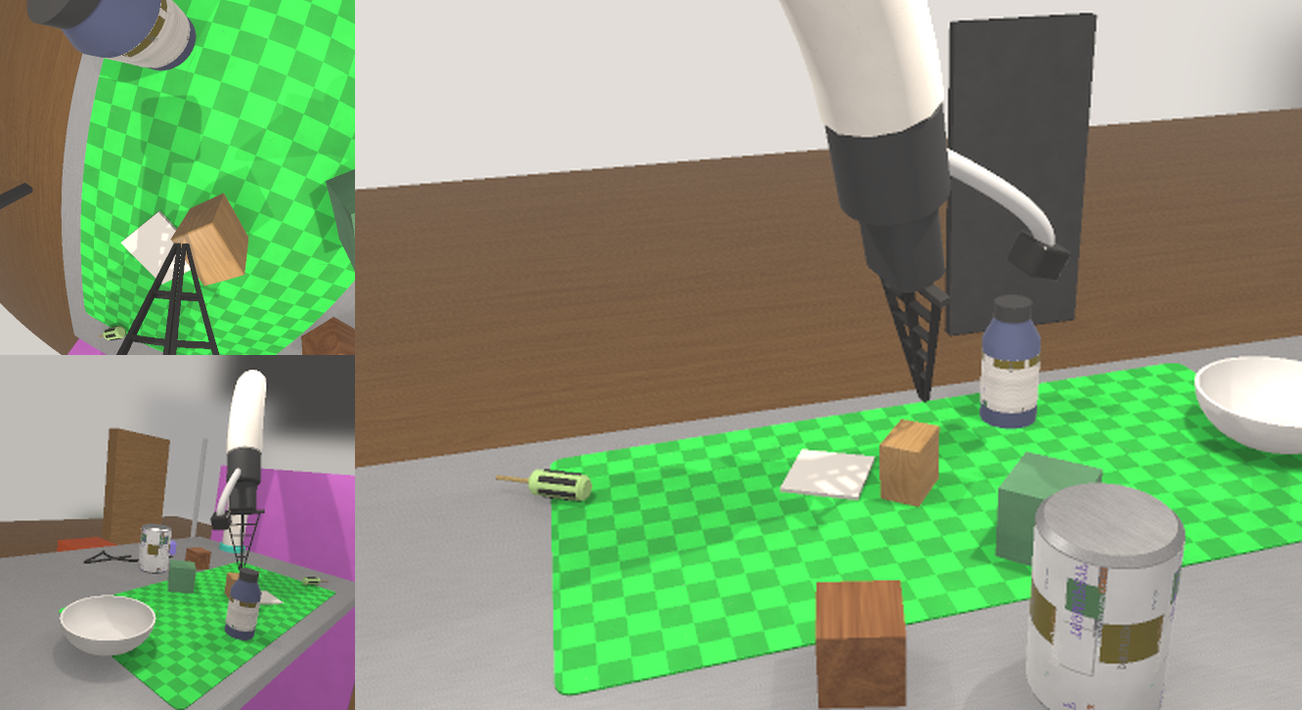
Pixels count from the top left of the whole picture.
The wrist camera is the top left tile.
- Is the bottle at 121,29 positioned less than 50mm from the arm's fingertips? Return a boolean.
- False
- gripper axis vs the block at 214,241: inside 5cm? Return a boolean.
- True
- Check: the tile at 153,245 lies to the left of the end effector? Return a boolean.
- True
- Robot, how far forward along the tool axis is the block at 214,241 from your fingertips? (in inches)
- 0.5in more.
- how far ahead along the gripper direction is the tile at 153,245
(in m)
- The tile at 153,245 is 0.053m ahead.
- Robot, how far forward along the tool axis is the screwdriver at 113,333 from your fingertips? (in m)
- It's 0.007m.
